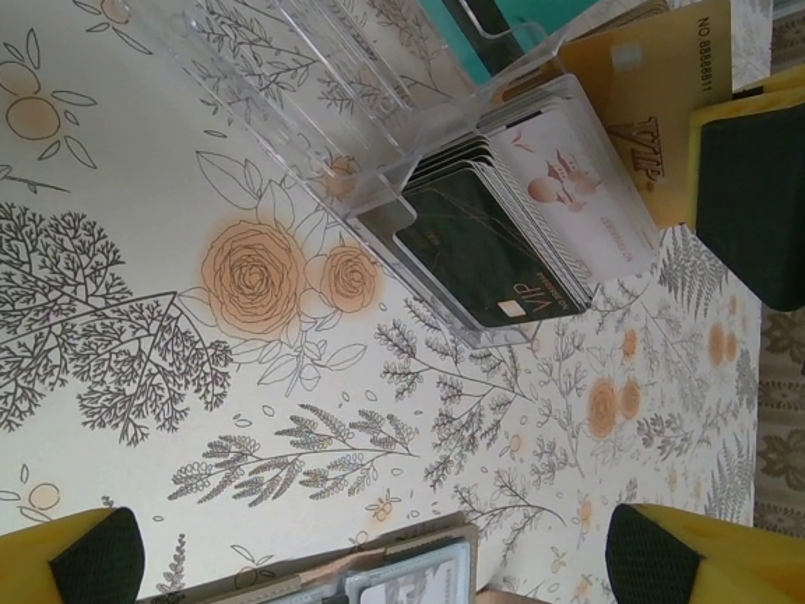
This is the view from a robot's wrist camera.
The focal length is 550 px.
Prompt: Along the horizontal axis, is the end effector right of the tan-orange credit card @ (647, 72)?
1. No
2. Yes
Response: 1

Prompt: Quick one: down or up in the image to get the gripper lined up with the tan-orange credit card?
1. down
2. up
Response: 2

